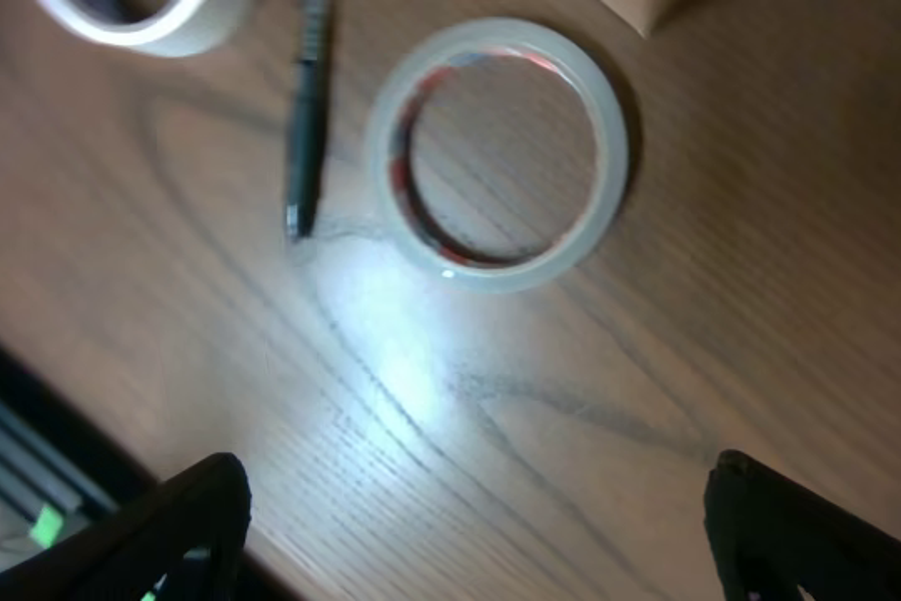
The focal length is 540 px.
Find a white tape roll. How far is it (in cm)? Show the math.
Position in the image: (483, 39)
Opposite edges: (384, 205), (617, 101)
Apparent size = √((617 - 384)² + (205 - 101)²) = 255 px
Real size ≈ 9.3 cm
Distance from the camera = focal length · real size / apparent size = 540 · 9.3 / 255 = 19.7 cm
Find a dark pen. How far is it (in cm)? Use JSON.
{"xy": [307, 102], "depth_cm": 20.9}
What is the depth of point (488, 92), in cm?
19.5
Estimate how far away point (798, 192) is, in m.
0.180
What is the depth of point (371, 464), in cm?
24.6
